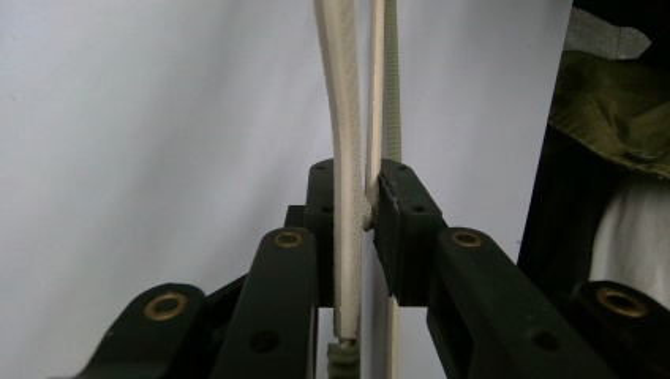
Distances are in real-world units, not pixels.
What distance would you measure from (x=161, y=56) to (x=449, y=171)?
14.3 cm

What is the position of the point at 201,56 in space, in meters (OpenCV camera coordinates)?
(-0.060, -0.060, 0.154)

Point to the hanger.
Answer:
(343, 119)

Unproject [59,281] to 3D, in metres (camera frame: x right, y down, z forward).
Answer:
(-0.094, 0.032, 0.117)

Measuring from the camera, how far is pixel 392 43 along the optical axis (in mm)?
178

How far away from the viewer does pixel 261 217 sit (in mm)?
139

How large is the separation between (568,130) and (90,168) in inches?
11.11

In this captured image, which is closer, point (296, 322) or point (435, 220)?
point (296, 322)

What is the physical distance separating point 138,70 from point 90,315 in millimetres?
98

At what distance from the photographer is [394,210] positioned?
85 millimetres

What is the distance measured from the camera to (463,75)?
7.42 inches

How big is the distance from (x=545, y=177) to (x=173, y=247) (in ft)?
0.806

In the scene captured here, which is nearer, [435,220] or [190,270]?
[435,220]

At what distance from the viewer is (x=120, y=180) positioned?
0.130 m

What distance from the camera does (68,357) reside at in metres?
0.111

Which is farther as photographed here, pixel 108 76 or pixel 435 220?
pixel 108 76

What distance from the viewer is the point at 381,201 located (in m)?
0.097

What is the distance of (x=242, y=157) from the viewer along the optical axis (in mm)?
145
